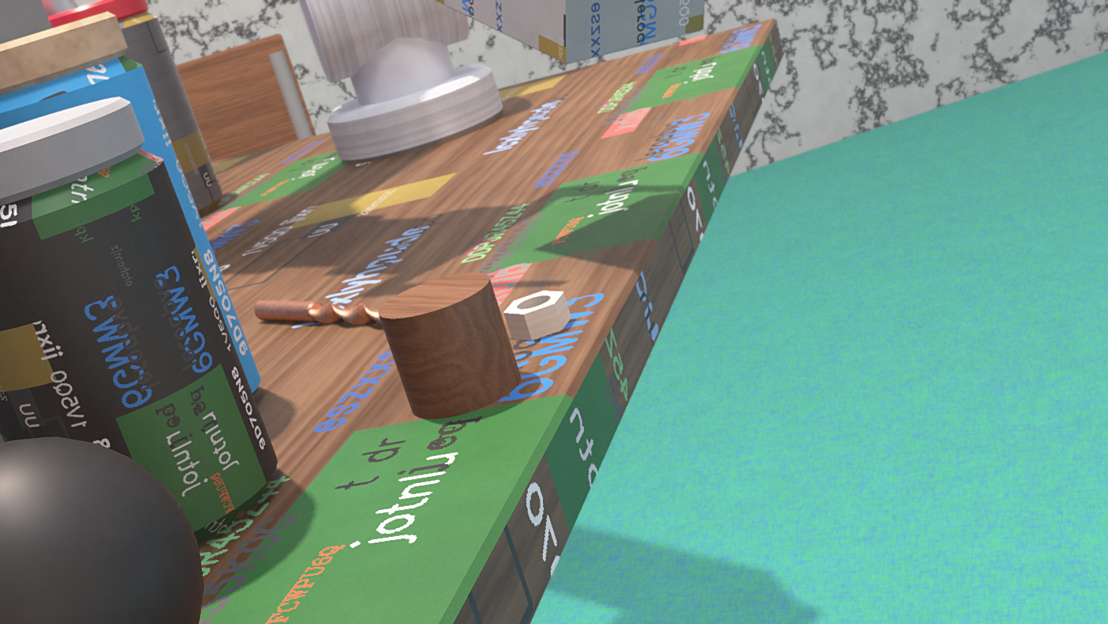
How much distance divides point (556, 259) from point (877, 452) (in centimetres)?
169.0

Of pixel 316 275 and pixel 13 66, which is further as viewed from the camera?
pixel 316 275

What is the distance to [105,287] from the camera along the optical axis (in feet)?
1.181

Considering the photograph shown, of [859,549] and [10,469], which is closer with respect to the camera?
[10,469]

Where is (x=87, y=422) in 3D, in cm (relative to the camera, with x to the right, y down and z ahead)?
(-12.4, 2.9, 36.6)

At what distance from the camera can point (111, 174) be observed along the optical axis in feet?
1.195

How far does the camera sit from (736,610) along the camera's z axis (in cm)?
184.3

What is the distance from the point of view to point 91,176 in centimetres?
36.1

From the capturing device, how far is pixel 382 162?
923 mm

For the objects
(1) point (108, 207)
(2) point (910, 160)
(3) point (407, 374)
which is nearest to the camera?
(1) point (108, 207)

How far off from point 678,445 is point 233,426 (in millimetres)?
2042

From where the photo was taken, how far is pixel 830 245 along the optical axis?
3206 mm

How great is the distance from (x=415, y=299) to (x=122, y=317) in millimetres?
99

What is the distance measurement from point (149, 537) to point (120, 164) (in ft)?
0.414

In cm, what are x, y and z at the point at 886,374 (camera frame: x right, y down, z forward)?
(58.8, 11.0, 243.0)

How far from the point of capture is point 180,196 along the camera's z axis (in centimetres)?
46.8

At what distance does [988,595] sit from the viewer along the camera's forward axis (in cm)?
170.9
